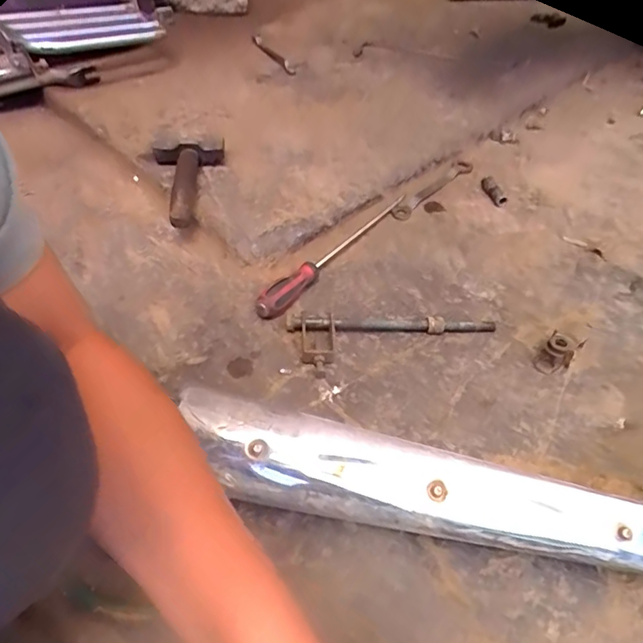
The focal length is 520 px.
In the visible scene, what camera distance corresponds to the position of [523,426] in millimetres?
629

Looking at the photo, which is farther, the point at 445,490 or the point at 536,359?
the point at 536,359

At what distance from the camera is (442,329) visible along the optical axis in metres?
0.724

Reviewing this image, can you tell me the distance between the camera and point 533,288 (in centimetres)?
82.8

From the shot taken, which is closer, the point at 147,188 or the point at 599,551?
the point at 599,551

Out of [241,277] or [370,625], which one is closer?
[370,625]

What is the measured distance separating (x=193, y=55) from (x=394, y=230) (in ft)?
2.433

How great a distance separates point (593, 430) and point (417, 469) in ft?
0.917

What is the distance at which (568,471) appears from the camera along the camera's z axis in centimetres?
59.3

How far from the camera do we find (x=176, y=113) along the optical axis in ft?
3.468

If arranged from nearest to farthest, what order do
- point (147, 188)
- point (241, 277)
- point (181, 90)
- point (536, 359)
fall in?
point (536, 359) < point (241, 277) < point (147, 188) < point (181, 90)

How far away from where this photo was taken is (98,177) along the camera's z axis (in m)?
0.959

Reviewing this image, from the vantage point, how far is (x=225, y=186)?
35.53 inches

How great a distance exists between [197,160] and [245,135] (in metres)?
0.149

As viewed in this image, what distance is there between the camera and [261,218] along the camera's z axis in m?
0.847

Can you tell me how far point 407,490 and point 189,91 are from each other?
39.71 inches

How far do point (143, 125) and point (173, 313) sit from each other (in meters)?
0.500

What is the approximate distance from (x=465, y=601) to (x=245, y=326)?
1.389 ft

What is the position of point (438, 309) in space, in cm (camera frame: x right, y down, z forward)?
(17.2, -1.7, 76.3)

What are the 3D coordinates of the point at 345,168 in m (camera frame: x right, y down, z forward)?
(0.046, -0.291, 0.986)

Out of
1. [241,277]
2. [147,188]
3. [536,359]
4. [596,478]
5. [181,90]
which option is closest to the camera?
[596,478]

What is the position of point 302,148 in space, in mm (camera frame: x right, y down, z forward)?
(-36, -337, 1013)

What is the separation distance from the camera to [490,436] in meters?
0.619
